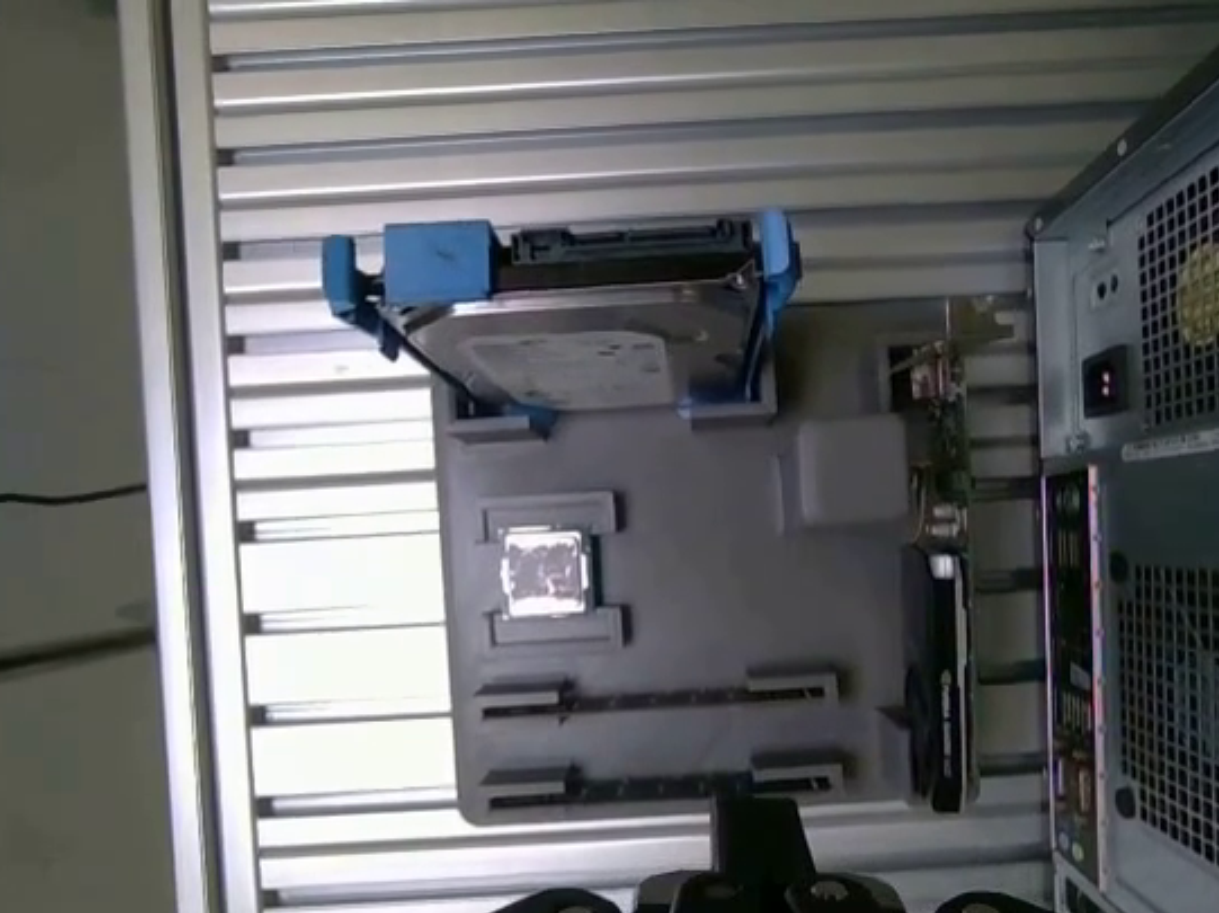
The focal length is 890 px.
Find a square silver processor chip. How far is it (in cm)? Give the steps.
Position in the image: (544, 562)
Opposite edges: (543, 529), (548, 617)
Span in pixels = sqrt((548 - 543)^2 + (617 - 529)^2) = 88 px
Actual span: about 3.5 cm
Depth = focal length * actual span / span in pixels = 890 * 3.5 / 88 = 35.4 cm
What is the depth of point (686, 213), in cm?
37.7
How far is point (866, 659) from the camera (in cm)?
37.2
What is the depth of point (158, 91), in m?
0.376
